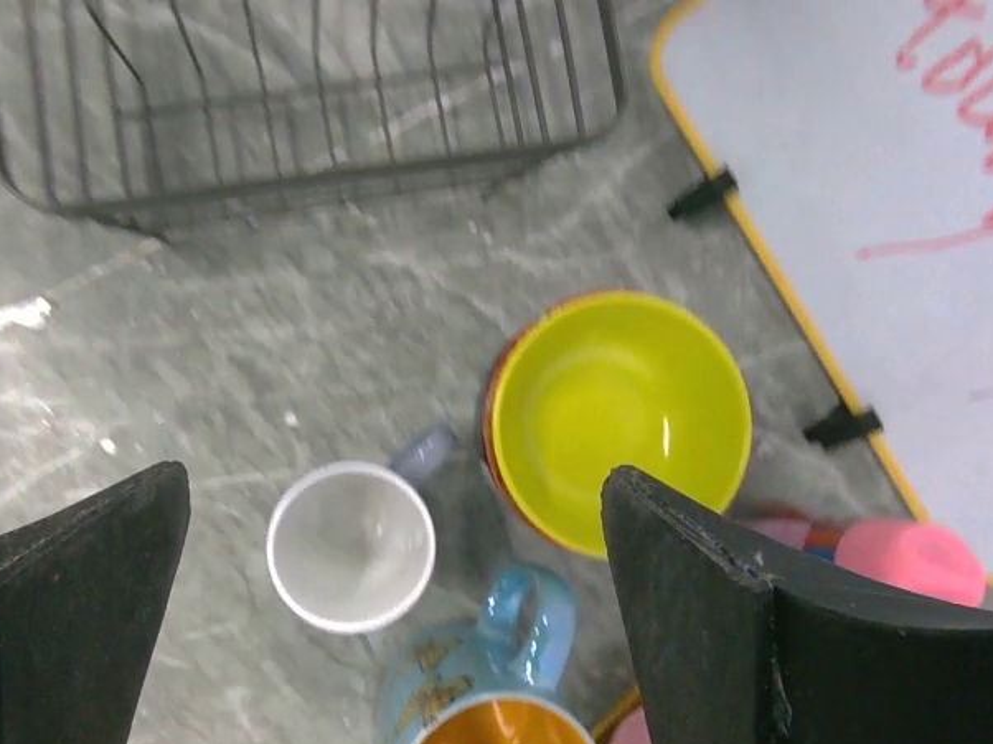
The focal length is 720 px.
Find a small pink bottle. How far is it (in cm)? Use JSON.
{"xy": [914, 558], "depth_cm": 27.6}
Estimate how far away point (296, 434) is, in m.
0.382
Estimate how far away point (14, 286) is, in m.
0.372
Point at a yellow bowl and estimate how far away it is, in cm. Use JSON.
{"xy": [621, 413], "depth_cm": 35.2}
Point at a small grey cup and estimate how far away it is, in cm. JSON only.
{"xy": [350, 546], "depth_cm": 34.6}
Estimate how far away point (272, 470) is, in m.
0.379
